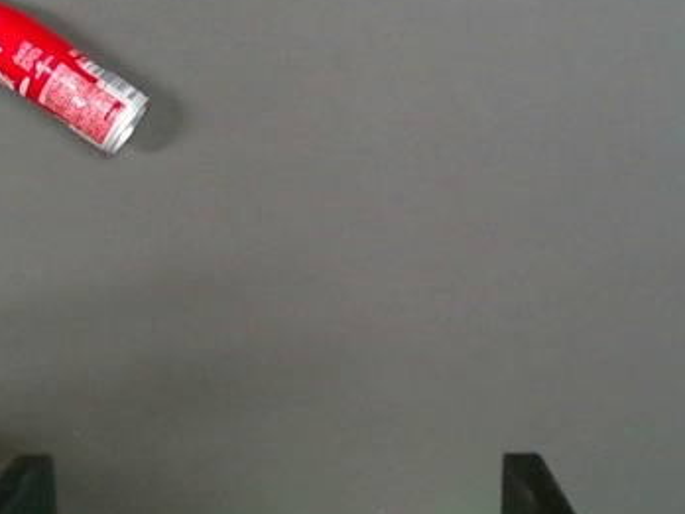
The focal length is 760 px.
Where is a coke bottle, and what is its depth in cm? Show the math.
Position in the image: (4, 40)
Edges: (0, 81), (38, 24)
Apparent span = √((38 - 0)² + (81 - 24)²) = 69 px
Physical span ≈ 5.0 cm
Depth = focal length · physical span / apparent span = 760 · 5.0 / 69 = 55.1 cm
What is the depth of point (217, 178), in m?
0.612
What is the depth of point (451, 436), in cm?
67.6
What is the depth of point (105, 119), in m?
0.551
